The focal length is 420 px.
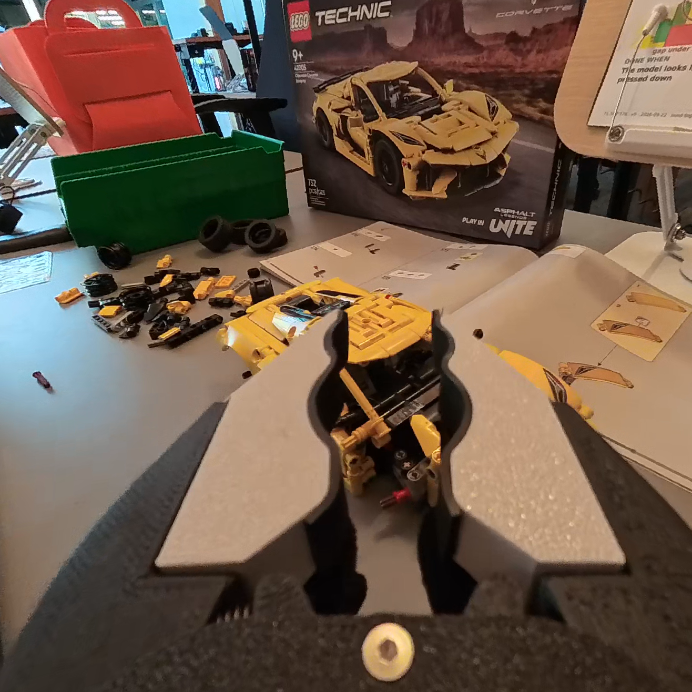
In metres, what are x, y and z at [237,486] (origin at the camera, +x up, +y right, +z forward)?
(-0.025, -0.018, 0.077)

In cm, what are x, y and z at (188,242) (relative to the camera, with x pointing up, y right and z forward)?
(14.1, -21.3, 63.5)

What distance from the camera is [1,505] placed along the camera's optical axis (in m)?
0.274

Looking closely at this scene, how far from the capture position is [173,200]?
1.960ft

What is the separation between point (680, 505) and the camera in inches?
7.79

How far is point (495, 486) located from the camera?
2.79 inches

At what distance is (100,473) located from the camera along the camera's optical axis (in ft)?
0.933

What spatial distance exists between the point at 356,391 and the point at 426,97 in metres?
0.414

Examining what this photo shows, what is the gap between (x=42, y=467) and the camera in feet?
0.972

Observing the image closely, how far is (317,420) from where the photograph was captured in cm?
9.1

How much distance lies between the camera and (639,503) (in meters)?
0.065

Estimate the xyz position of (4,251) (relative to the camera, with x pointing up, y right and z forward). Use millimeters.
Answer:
(129, -473, 673)

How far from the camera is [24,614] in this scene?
0.214 meters

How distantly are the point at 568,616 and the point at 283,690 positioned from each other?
3.7cm
